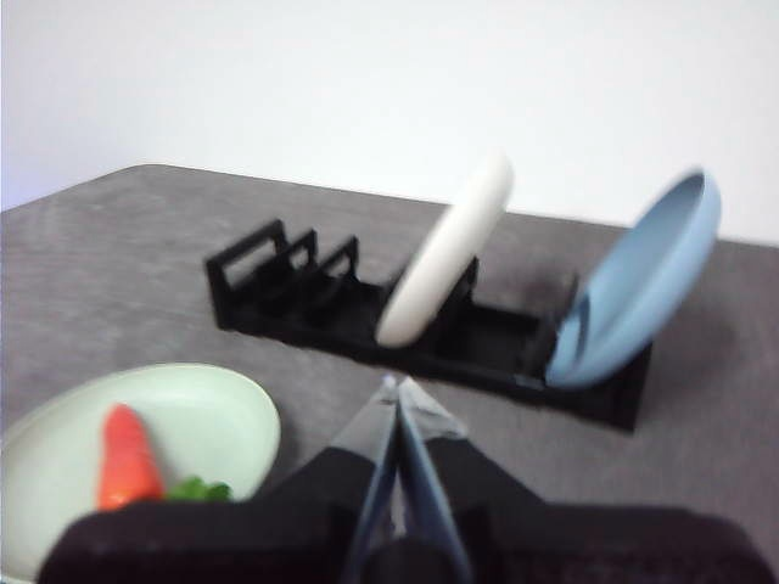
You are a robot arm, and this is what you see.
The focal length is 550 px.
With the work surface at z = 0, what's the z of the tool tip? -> Roughly 22 cm.
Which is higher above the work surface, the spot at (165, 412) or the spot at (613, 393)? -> The spot at (613, 393).
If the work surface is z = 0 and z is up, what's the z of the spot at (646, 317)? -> Roughly 12 cm.
